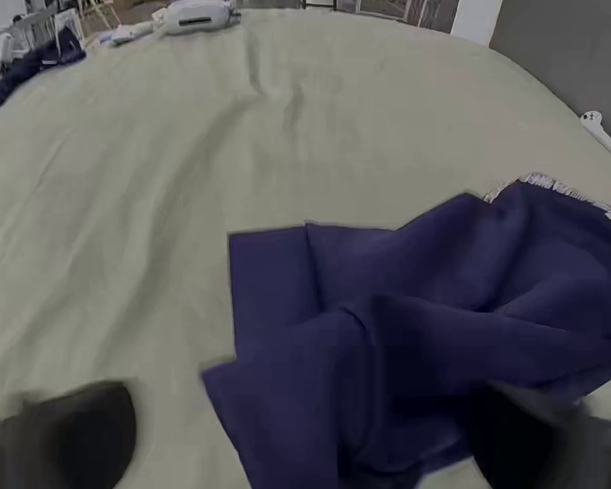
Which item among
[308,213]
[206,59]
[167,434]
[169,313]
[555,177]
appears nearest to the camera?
[167,434]

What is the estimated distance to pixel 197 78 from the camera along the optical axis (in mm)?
392

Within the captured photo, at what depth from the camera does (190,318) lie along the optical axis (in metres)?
0.179

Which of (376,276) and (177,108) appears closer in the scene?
(376,276)

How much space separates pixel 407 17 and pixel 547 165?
183.67 inches

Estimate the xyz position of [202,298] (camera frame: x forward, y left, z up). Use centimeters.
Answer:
(18.9, 6.9, -3.6)

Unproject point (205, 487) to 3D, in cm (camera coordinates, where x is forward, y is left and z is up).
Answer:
(11.9, 5.5, -13.4)

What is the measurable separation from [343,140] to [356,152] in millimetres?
23

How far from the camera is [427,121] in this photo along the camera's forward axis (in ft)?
1.176

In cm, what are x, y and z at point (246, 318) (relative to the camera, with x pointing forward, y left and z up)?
(17.0, 3.5, -4.4)

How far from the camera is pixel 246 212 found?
0.776 ft

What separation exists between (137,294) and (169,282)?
0.025m

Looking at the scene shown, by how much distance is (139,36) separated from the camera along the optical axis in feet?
1.884

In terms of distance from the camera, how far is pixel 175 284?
0.193 metres

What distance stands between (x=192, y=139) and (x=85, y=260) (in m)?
0.169

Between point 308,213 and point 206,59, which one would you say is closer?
point 308,213

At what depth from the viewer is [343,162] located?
28.5cm

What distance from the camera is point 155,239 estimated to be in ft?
0.701

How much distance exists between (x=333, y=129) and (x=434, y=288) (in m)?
0.218

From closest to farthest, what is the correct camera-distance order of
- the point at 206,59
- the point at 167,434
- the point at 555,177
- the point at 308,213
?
the point at 167,434
the point at 308,213
the point at 555,177
the point at 206,59

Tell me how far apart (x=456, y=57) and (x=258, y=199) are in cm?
75.8

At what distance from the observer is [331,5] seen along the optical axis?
2.264m
